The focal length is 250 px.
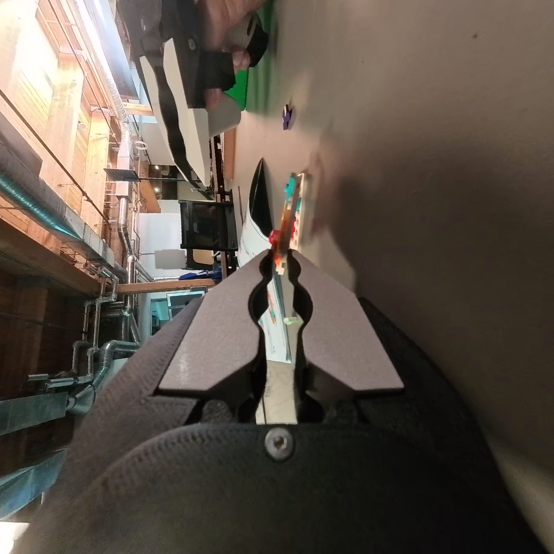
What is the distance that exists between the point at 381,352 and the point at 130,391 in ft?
0.23

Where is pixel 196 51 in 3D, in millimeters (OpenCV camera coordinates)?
(-56, -158, 173)

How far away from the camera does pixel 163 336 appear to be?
3.16 inches

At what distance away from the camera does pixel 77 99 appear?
4.62 meters

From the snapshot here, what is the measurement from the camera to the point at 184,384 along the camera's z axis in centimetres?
6.6

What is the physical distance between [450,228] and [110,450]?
99mm

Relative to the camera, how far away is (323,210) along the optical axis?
14.7 cm

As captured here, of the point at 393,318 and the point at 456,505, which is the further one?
the point at 393,318

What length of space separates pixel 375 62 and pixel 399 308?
0.09 m

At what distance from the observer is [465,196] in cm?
6.3

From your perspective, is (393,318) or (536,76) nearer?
(536,76)

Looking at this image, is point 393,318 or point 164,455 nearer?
point 164,455

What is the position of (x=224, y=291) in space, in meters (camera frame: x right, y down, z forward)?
(-0.021, 0.006, 0.100)

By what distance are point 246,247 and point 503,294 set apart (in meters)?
0.31

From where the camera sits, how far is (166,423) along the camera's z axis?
0.189 ft

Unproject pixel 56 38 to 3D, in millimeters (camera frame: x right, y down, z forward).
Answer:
(-4180, -4509, 4732)

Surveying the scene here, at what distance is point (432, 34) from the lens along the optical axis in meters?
0.07

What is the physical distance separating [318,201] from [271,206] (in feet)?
0.43

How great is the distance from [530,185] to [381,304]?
0.06 m

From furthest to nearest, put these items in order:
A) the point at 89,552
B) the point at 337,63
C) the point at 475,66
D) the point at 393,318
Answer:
the point at 337,63
the point at 393,318
the point at 475,66
the point at 89,552

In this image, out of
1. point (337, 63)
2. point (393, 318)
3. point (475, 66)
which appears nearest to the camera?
point (475, 66)

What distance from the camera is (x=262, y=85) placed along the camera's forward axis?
279 millimetres

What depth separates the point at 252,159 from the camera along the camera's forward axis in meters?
0.37
